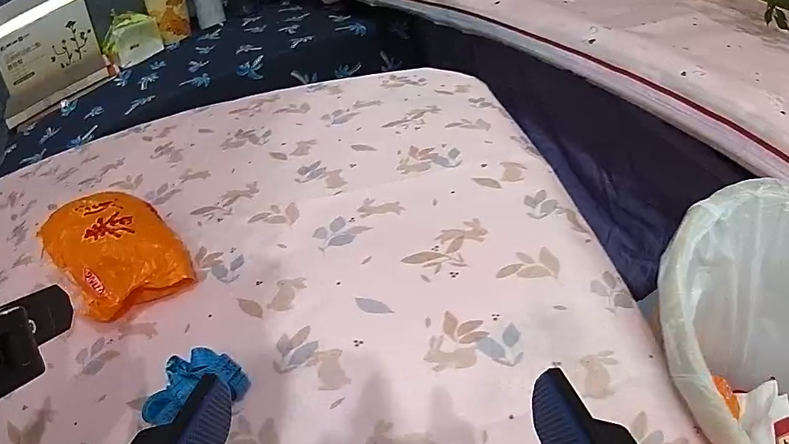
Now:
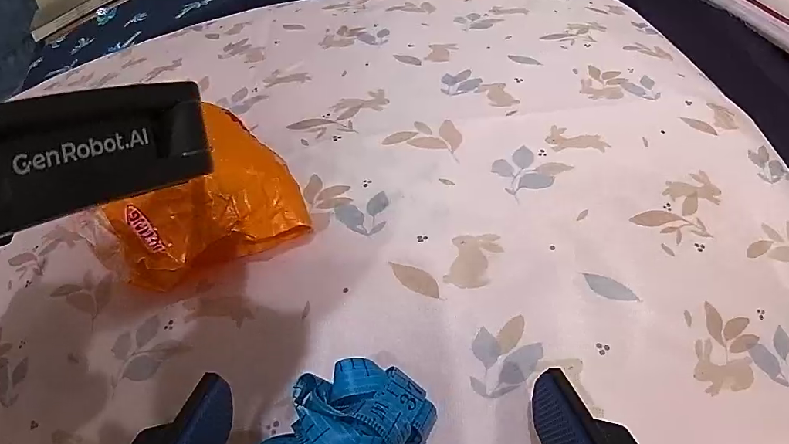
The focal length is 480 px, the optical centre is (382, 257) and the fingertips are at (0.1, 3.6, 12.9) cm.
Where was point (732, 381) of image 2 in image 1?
[456, 362]
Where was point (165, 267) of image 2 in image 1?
[107, 305]
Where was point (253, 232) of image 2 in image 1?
[157, 283]
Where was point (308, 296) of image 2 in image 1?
[189, 320]
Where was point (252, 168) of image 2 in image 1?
[158, 243]
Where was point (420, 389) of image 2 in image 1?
[236, 365]
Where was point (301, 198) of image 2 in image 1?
[191, 261]
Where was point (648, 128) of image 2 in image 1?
[441, 191]
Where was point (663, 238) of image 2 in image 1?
[424, 270]
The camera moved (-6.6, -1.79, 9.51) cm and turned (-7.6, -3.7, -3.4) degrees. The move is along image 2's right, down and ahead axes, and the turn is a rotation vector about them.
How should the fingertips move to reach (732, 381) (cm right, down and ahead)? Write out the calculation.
Match in image 1: (456, 362)
Lens distortion: too large to triangulate
Estimated depth ≈ 11.8 cm
Right of the camera ≈ 11.0 cm
Down from the camera ≈ 3.9 cm
From the fingertips = (right, down, depth) - fingertips = (11.0, 3.9, 11.8) - (0.1, 3.6, 12.9) = (10.9, 0.3, -1.1) cm
If I closed now, would that point be between the fingertips? no
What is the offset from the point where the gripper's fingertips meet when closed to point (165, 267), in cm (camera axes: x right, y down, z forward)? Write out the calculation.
Match in image 1: (107, 305)
Lens distortion: too large to triangulate
Estimated depth ≈ 15.5 cm
Right of the camera ≈ -7.6 cm
Down from the camera ≈ 0.3 cm
From the fingertips = (right, down, depth) - fingertips = (-7.6, 0.3, 15.5) - (0.1, 3.6, 12.9) = (-7.7, -3.3, 2.6) cm
If I closed now, would that point be between the fingertips? no
